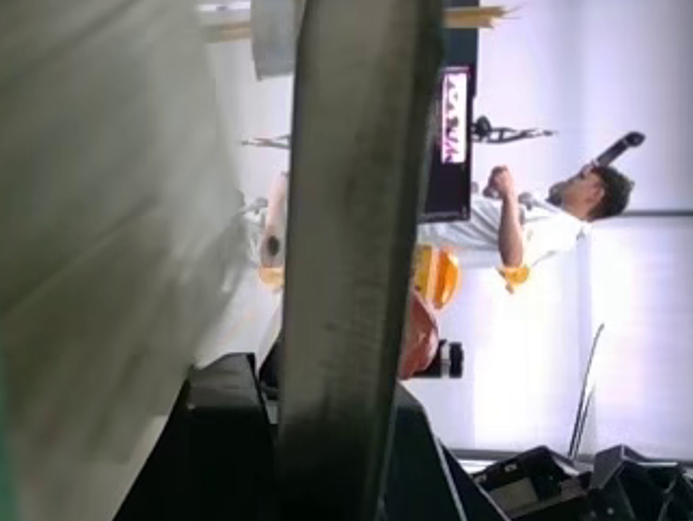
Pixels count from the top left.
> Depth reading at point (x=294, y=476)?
2.5 inches
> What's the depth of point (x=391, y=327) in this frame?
2.4 inches
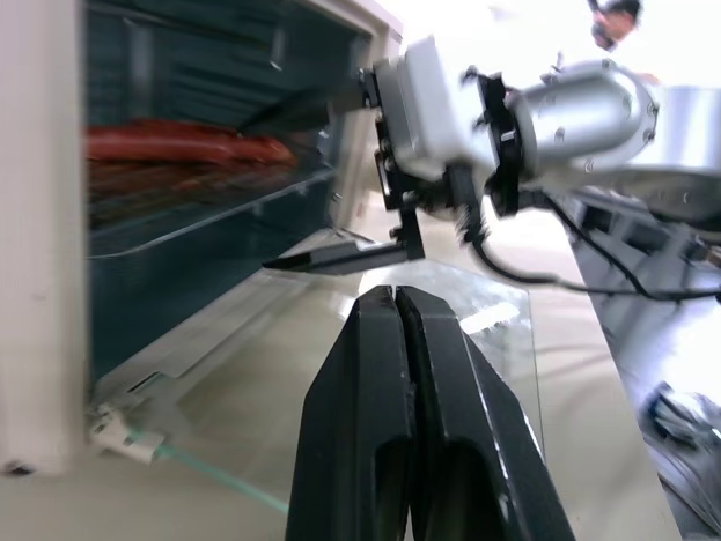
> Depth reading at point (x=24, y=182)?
4.2 inches
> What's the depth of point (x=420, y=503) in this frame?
2.5 inches
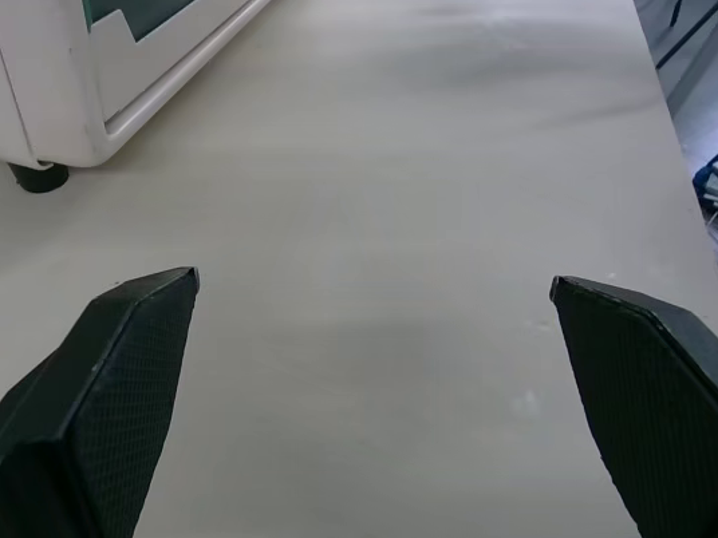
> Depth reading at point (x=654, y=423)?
2.8 inches
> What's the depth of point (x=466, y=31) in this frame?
13.6 inches
